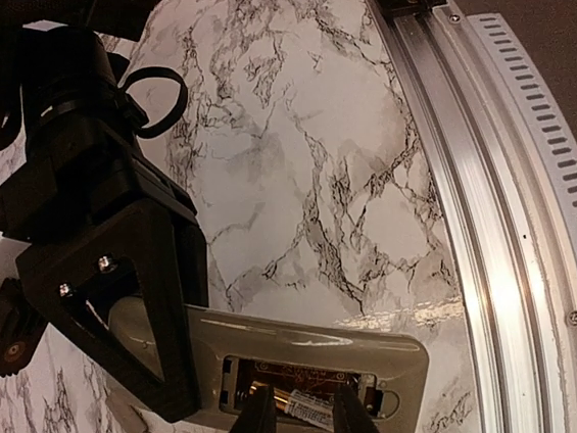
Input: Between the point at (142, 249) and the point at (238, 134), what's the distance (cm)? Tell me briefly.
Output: Roughly 20.9 cm.
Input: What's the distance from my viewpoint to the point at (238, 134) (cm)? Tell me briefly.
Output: Somewhere near 30.0 cm.
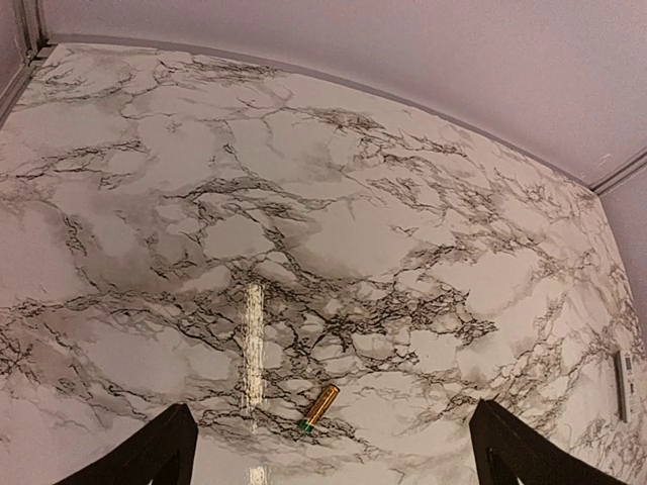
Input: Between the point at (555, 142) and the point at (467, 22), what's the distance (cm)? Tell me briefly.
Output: Roughly 36.5 cm.
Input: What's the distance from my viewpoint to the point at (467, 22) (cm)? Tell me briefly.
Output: Somewhere near 36.4 cm.
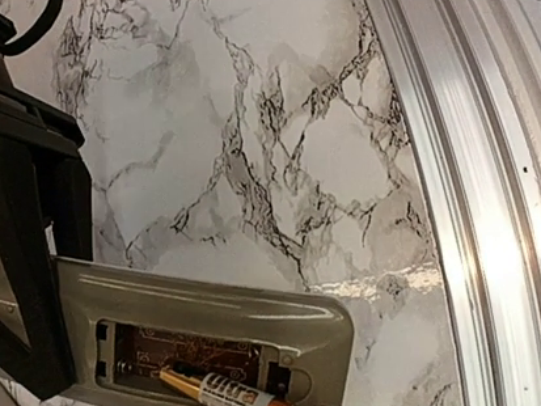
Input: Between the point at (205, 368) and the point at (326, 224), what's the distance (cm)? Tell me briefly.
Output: Roughly 10.9 cm.
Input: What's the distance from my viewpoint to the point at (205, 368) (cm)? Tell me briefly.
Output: Somewhere near 12.9 cm.
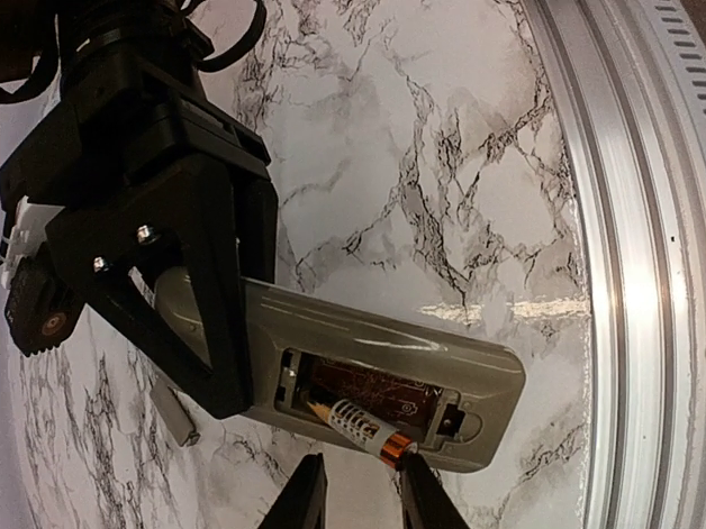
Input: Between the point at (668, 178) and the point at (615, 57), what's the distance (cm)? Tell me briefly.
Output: Roughly 8.4 cm.
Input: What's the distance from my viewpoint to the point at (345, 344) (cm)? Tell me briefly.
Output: Somewhere near 11.2 cm.
